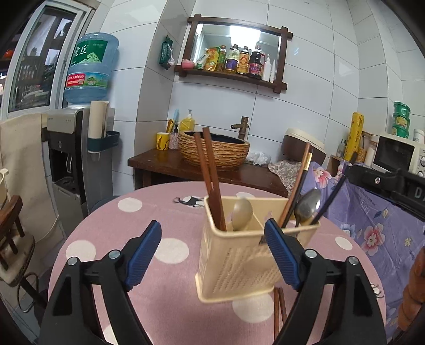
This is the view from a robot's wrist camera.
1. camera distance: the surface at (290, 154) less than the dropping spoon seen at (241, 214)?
Nope
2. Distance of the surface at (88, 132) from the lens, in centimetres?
Roughly 54.9 centimetres
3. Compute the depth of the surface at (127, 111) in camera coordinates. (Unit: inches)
Roughly 28.3 inches
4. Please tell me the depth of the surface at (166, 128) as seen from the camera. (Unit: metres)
Roughly 1.060 metres
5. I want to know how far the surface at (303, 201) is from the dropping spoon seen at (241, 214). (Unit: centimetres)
Roughly 9.5 centimetres
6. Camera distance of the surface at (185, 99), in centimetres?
Roughly 104.3 centimetres
